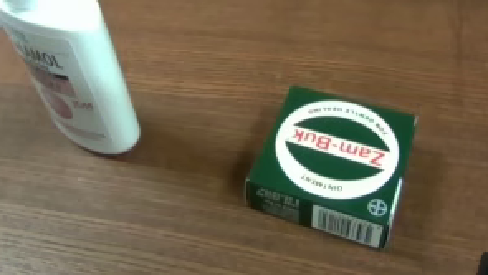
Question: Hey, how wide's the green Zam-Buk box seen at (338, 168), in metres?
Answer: ~0.066 m

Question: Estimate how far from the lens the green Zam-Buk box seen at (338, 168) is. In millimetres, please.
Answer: ~242 mm

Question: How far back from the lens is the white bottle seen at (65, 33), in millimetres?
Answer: ~220 mm

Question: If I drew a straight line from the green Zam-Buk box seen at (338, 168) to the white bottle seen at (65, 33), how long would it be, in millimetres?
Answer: ~132 mm

